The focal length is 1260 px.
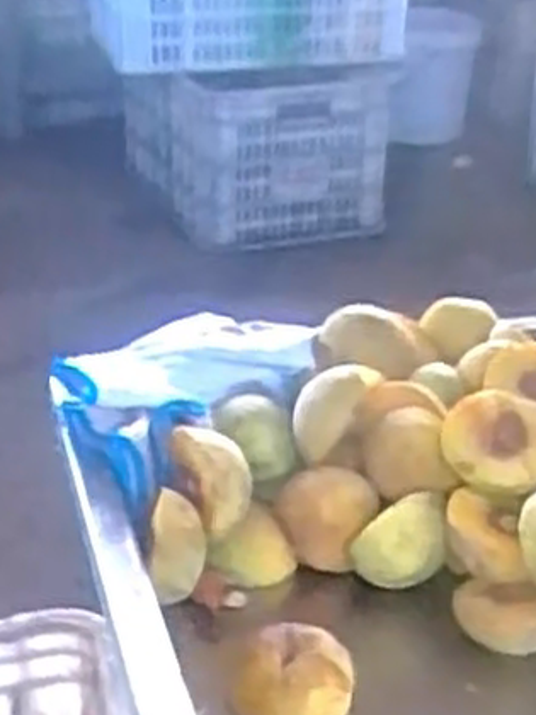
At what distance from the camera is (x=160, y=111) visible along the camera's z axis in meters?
2.525

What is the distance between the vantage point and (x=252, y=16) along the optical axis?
240.2 cm

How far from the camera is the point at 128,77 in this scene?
101.45 inches

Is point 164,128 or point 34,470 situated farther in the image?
point 164,128

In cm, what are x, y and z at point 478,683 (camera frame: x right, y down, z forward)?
(10.9, 16.7, 63.4)

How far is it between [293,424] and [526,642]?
196 millimetres

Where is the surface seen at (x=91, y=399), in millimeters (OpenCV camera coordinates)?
(-104, 25, 740)

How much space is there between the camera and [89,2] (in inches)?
101.42

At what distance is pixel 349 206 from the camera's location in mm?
2431

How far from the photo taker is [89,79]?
2.856 metres

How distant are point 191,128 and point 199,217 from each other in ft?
0.672

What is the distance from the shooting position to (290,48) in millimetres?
2424

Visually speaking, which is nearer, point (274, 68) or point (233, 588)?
point (233, 588)

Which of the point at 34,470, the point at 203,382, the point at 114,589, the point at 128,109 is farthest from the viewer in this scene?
the point at 128,109

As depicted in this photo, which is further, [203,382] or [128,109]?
[128,109]

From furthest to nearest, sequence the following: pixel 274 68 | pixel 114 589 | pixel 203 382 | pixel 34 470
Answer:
pixel 274 68, pixel 34 470, pixel 203 382, pixel 114 589

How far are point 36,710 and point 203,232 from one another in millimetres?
1561

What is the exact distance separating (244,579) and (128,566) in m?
0.089

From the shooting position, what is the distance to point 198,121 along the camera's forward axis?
2426 millimetres

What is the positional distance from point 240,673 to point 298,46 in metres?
1.937

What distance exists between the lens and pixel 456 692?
0.633 metres

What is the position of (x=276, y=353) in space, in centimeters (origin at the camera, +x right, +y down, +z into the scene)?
(0.5, -0.2, 78.7)

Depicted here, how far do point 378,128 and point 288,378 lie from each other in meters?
1.871
